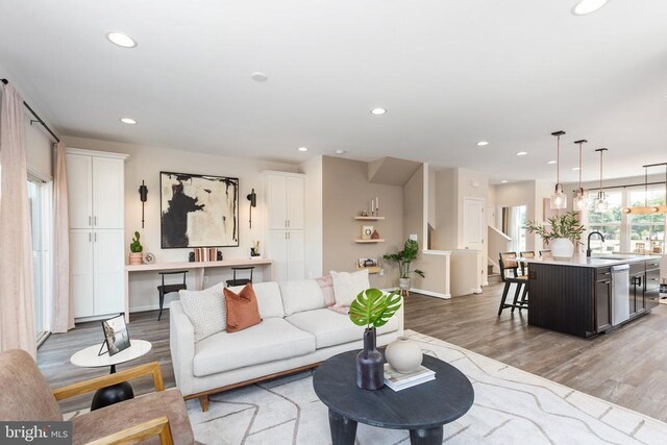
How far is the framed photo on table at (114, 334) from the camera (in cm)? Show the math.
Opposite edges: (110, 317), (119, 352)
True span ~ 24.2 cm
Span in the image = sqrt((119 - 110)**2 + (352 - 317)**2) = 36 px
Focal length ~ 320 px
Distance = focal length * true span / span in the image = 320 * 24.2 / 36 = 215.1 cm
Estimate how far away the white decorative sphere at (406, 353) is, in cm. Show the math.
Opposite edges: (384, 355), (423, 355)
True span ~ 24.2 cm
Span in the image = 423 - 384 = 39 px
Distance = focal length * true span / span in the image = 320 * 24.2 / 39 = 198.6 cm
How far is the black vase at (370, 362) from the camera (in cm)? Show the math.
Opposite edges: (370, 327), (370, 390)
True span ~ 37.6 cm
Span in the image = 390 - 327 = 63 px
Distance = focal length * true span / span in the image = 320 * 37.6 / 63 = 191.0 cm
